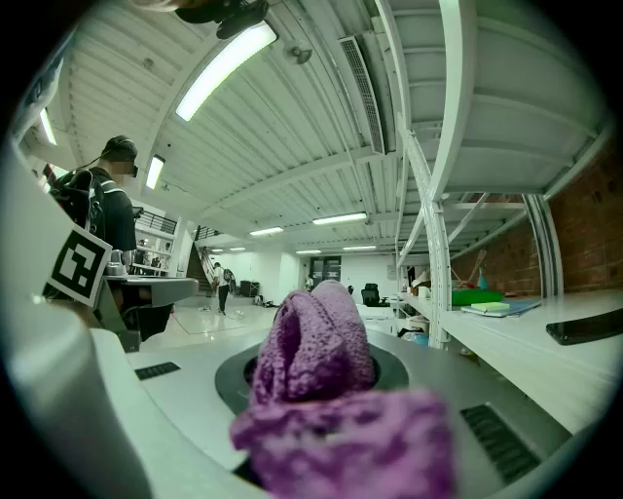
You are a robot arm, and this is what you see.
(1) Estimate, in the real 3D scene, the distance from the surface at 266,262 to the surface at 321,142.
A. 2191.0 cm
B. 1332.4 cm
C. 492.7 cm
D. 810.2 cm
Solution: C. 492.7 cm
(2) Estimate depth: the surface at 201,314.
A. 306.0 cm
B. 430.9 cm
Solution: A. 306.0 cm
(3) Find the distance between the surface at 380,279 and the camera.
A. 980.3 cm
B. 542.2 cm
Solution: B. 542.2 cm
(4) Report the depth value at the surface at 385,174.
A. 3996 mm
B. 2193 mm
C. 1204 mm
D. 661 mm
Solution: B. 2193 mm
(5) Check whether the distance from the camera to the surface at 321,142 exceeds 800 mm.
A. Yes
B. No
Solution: A. Yes
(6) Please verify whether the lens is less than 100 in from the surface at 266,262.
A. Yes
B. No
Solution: B. No
